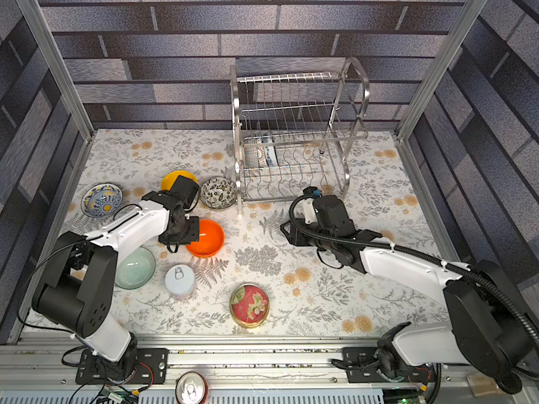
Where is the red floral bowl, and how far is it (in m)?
(249, 304), 0.808 m
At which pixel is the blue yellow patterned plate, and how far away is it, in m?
(102, 201), 1.027 m
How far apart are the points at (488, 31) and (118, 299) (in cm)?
119.9
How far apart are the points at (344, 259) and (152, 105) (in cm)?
83.1
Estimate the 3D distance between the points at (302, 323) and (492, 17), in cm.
92.1
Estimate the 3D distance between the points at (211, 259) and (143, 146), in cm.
50.1
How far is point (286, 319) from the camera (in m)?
0.82
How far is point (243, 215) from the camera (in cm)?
101.0
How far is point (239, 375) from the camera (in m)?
0.75
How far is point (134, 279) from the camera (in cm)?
86.4
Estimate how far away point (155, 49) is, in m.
1.02
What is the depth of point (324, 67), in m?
1.08
